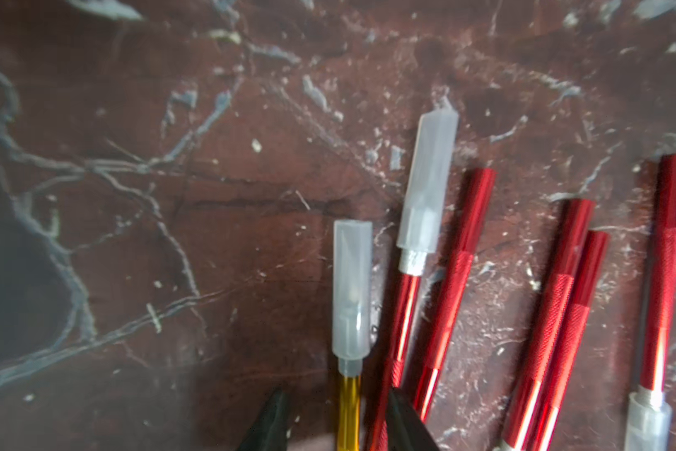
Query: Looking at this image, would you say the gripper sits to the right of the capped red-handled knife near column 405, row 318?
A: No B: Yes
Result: A: No
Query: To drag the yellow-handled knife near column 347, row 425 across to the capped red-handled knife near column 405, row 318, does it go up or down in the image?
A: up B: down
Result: A: up
